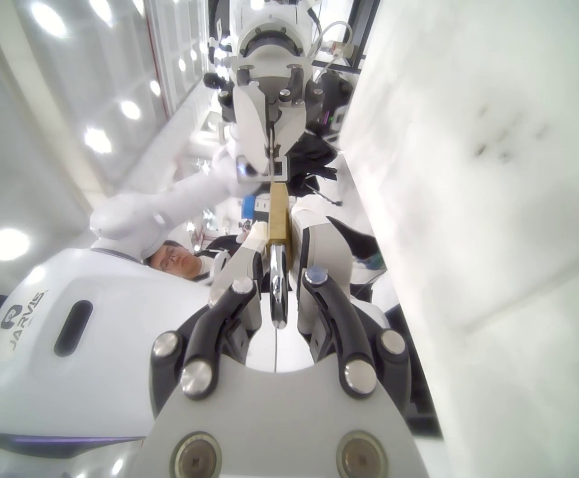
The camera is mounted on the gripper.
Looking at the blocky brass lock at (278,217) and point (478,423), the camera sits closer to the blocky brass lock at (278,217).
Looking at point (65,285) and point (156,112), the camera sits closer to point (65,285).
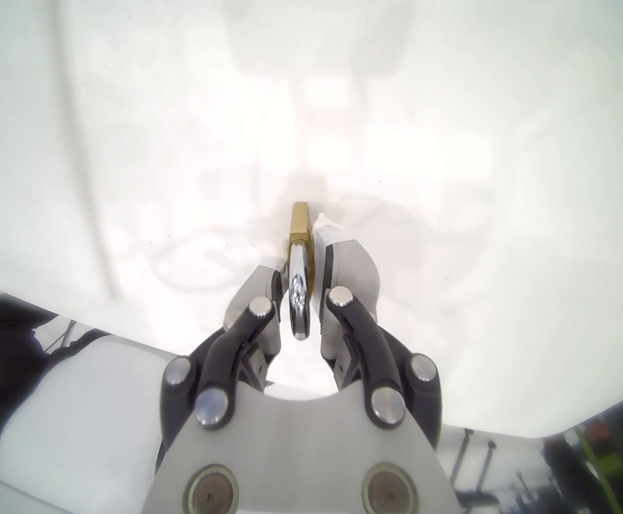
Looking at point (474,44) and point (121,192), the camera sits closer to point (474,44).
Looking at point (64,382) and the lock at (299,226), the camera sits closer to the lock at (299,226).
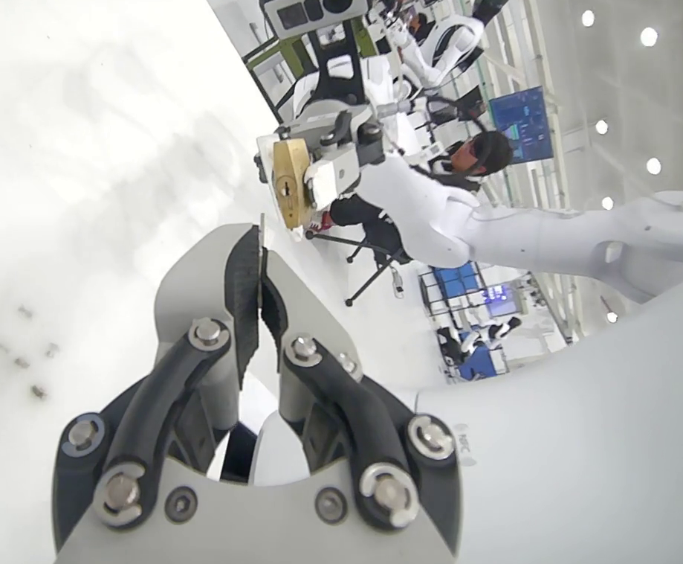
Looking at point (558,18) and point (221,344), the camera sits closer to point (221,344).
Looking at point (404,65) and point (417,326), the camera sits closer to point (404,65).
